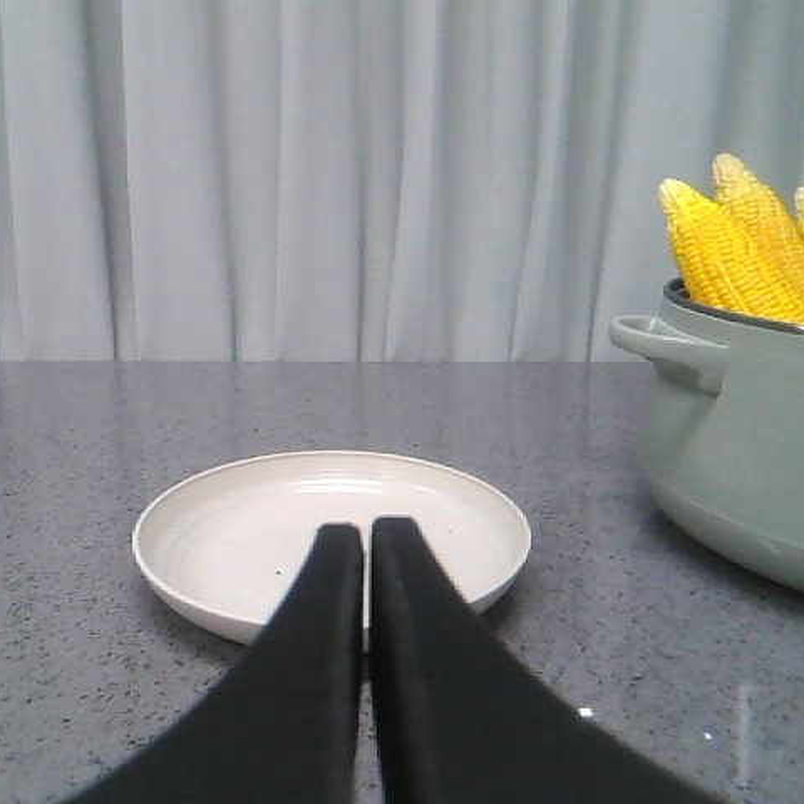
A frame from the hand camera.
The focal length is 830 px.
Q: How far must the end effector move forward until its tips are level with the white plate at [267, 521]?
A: roughly 296 millimetres
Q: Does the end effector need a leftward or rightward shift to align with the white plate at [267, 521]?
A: left
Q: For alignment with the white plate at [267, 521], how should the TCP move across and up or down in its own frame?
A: 50 millimetres left; 179 millimetres down
